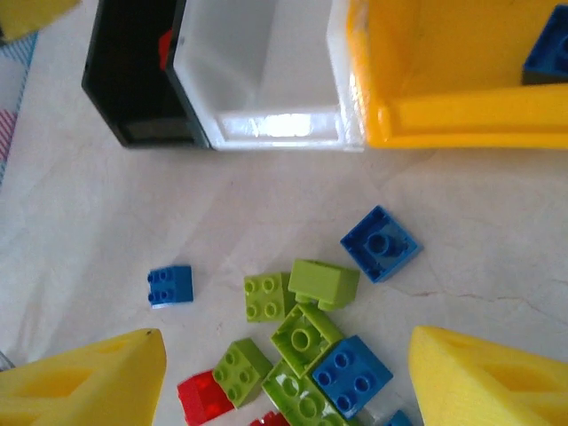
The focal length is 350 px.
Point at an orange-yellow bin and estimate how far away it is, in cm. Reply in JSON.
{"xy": [438, 62], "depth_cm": 20.8}
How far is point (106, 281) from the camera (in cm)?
36.8
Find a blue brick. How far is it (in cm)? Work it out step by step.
Pixel: (351, 374)
Edge pixels: (328, 398), (373, 353)
Size in the image = √((373 − 328)² + (398 − 353)²) = 64 px
Actual size ≈ 3.6 cm
Distance from the camera = focal length × actual size ÷ size in the image = 350 × 3.6 ÷ 64 = 19.7 cm
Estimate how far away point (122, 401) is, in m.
0.071
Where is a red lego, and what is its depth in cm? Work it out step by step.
Pixel: (204, 399)
Edge pixels: (183, 407), (221, 388)
Size in the image = √((221 − 183)² + (407 − 388)²) = 42 px
Actual size ≈ 2.8 cm
Distance from the camera = focal length × actual size ÷ size in the image = 350 × 2.8 ÷ 42 = 23.3 cm
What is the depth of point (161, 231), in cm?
33.1
